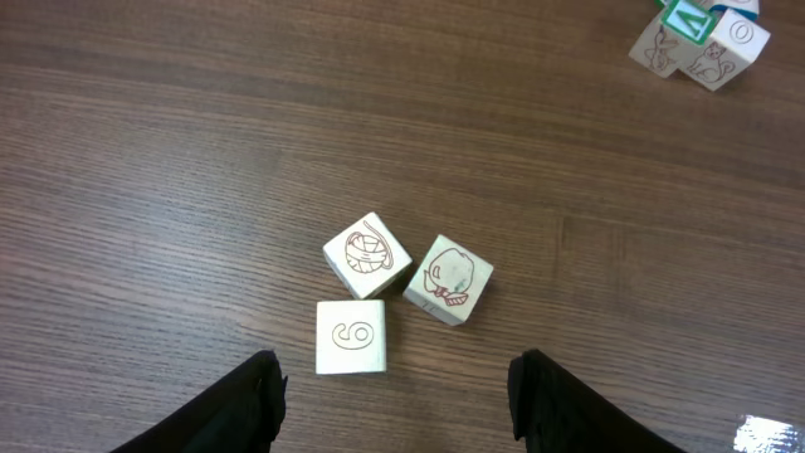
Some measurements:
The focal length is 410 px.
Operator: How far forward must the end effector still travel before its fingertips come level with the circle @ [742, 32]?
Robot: around 19.8 cm
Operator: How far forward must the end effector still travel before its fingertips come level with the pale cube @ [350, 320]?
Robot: around 6.8 cm
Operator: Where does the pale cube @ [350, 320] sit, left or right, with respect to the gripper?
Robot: left
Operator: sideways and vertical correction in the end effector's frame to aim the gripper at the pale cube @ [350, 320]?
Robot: 2.2 cm to the left, 4.0 cm down
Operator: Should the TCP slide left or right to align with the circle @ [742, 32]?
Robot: right
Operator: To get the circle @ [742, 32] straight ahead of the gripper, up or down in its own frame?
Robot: up
